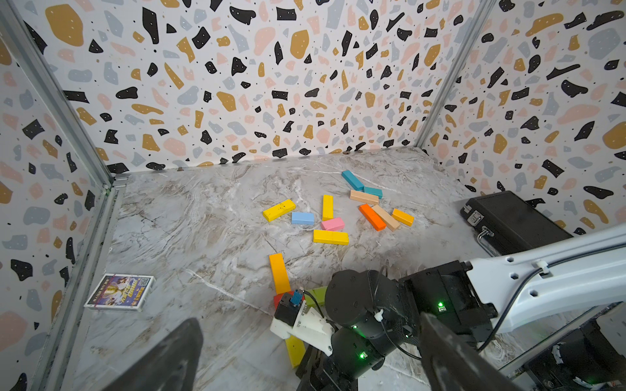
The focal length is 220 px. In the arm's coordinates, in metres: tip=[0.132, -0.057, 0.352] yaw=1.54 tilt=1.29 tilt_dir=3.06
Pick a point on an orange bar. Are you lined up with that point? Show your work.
Orange bar: at (279, 273)
Going straight down, the gripper lands: below the image
Error right in the image ~ -0.015 m
Error up in the image ~ 0.216 m
Image right, in the arm's axes = (cos(yaw), sin(yaw)) = (cos(1.54), sin(1.54)) = (0.031, 1.000)
Image up, in the arm's axes = (-sin(yaw), cos(yaw)) = (-1.000, 0.031)
Move = error right * image right + error up * image up = -0.015 * (0.031, 1.000) + 0.216 * (-1.000, 0.031) = (-0.216, -0.008) m
Target = tip + move = (0.132, -0.057) + (-0.216, -0.008) = (-0.084, -0.065) m
Length of the move = sqrt((-0.216)**2 + (-0.008)**2) = 0.216 m
Lined up (within 0.02 m)? 0.216 >= 0.02, so no
